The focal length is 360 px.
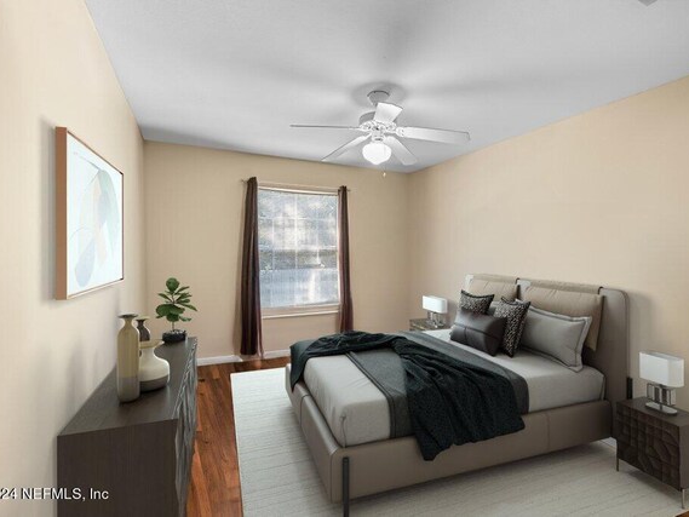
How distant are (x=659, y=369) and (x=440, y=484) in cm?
156

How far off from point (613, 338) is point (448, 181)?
280cm

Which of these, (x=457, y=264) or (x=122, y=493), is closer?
(x=122, y=493)

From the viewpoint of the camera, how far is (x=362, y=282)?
5.53m

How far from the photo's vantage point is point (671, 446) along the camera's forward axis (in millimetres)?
2057

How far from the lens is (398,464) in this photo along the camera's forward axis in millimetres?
2109

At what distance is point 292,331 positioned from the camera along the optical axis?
511 centimetres

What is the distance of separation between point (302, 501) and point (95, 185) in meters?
2.17

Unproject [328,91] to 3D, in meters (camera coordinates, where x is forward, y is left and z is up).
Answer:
(2.78, 0.12, 1.30)

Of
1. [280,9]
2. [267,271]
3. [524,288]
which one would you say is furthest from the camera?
[267,271]

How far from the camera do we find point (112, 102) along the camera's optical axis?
2516 millimetres

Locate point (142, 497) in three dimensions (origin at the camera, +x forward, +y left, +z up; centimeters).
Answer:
(154, 85, -100)

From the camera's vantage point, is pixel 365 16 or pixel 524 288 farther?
pixel 524 288

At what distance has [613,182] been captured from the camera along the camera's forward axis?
281 centimetres

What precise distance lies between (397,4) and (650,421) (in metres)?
2.87

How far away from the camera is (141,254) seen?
391 centimetres

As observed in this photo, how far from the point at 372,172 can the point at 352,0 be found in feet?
12.3

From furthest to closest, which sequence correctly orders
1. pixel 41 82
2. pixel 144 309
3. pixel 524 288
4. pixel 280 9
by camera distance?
pixel 144 309 > pixel 524 288 > pixel 280 9 > pixel 41 82

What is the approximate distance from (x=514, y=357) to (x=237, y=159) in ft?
12.9

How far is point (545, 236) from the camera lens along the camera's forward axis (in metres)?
3.43

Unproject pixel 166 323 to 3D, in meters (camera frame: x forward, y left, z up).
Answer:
(4.45, 2.17, -0.80)

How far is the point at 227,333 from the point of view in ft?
15.6

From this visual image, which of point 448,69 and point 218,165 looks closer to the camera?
point 448,69
